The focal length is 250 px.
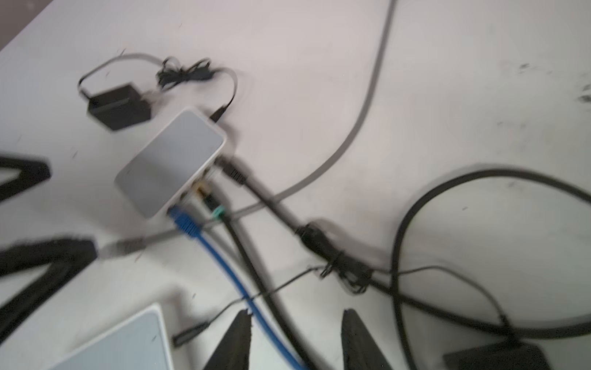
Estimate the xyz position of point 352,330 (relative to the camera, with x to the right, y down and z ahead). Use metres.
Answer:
(0.019, 0.044, 0.081)

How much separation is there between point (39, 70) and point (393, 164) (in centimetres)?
50.8

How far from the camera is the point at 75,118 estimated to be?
12.27 inches

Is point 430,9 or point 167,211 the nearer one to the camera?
point 167,211

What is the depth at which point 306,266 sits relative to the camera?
8.00 inches

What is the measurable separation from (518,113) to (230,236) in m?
0.28

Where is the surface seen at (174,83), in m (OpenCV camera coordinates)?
(-0.132, -0.103, 0.268)

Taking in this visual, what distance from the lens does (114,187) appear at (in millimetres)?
262

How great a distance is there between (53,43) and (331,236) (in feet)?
1.68

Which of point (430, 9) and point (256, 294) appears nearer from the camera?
point (256, 294)

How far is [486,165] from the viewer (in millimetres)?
211

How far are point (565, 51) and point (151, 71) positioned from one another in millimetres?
466

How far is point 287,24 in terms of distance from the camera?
31.7cm

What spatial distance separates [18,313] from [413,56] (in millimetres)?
353

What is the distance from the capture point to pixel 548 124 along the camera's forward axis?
21.6 cm

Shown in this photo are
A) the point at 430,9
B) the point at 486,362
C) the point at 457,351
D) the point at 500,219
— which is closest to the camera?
the point at 486,362

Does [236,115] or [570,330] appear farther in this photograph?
[236,115]

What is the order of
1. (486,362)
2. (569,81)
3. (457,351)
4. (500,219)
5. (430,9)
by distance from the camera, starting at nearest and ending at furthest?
1. (486,362)
2. (457,351)
3. (500,219)
4. (569,81)
5. (430,9)

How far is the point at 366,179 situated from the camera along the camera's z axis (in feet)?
0.73

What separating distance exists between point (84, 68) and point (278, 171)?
33.6 cm

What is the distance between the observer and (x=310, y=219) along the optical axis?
0.712ft

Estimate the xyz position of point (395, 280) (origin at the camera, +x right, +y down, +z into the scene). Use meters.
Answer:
(0.075, 0.066, 0.185)

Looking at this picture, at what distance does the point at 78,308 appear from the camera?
0.22 meters
